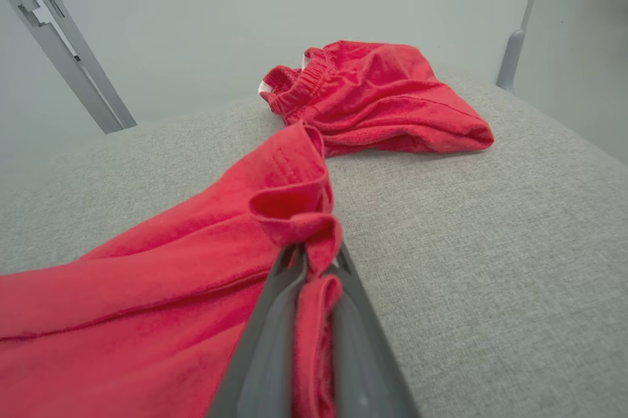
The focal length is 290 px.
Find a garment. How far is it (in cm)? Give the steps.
Position in the image: (368, 93)
Endpoints: (266, 100), (456, 94)
Apparent span = √((456 - 266)² + (100 - 94)²) = 190 px
True span ≈ 16.0 cm
Distance = focal length × true span / apparent span = 290 × 16.0 / 190 = 24.4 cm
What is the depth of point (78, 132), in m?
0.646
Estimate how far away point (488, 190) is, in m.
0.190
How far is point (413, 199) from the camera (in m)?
0.192
